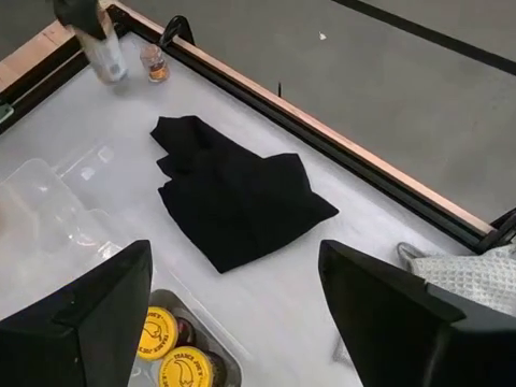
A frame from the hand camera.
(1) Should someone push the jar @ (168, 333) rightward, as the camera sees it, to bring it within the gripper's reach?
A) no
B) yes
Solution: B)
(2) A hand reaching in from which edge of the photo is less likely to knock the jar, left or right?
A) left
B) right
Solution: B)
